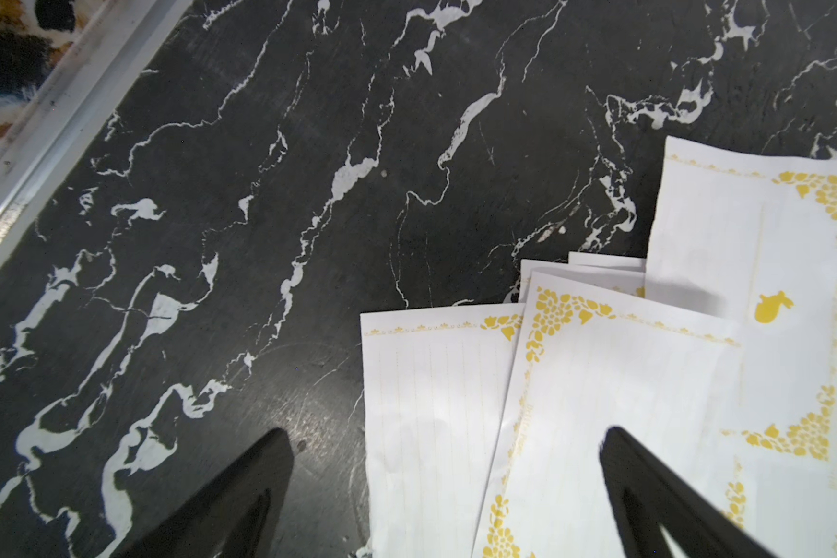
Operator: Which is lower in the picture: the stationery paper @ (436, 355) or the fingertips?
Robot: The fingertips are lower in the picture.
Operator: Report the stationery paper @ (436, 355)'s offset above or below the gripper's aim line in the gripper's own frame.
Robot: Shift 0.024 meters down.
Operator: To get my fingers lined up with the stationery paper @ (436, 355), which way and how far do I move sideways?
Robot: 0.006 meters to the left, approximately.
